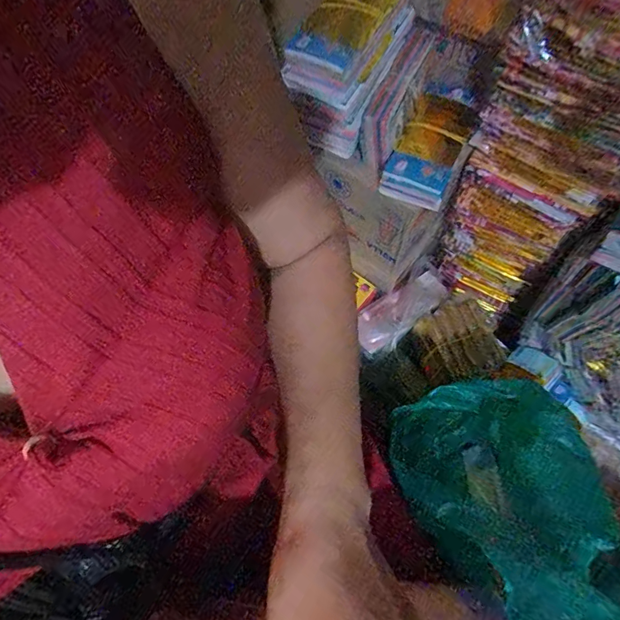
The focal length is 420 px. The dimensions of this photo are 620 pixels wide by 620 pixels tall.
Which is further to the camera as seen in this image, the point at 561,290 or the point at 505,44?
the point at 561,290

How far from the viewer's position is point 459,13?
1.411 ft

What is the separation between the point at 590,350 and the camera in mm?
532

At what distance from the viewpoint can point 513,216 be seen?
494 millimetres

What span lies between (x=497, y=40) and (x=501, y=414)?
0.357 m

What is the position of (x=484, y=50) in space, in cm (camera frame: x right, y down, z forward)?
(17.6, -26.1, 42.3)

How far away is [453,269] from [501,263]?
81 mm

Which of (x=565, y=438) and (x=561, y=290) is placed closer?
(x=565, y=438)

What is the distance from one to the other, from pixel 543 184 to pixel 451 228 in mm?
162

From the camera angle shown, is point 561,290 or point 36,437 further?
point 561,290

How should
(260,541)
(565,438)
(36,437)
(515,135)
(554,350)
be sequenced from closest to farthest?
1. (36,437)
2. (260,541)
3. (565,438)
4. (515,135)
5. (554,350)

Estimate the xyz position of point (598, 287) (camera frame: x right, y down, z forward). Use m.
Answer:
(0.323, -0.026, 0.471)

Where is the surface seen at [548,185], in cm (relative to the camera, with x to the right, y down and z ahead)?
(25.5, -13.3, 44.9)

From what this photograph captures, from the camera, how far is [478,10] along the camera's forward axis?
0.408 meters

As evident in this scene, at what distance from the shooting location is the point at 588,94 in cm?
37.5

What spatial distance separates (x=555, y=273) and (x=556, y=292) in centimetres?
2.5

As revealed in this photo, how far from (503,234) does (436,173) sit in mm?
165

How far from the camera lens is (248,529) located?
1.012ft

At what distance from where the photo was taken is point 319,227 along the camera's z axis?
0.998ft

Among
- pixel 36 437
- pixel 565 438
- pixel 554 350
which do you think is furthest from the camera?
pixel 554 350

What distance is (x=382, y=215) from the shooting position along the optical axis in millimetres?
489

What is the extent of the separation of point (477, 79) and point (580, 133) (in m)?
0.123

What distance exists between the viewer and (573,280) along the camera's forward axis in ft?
1.637
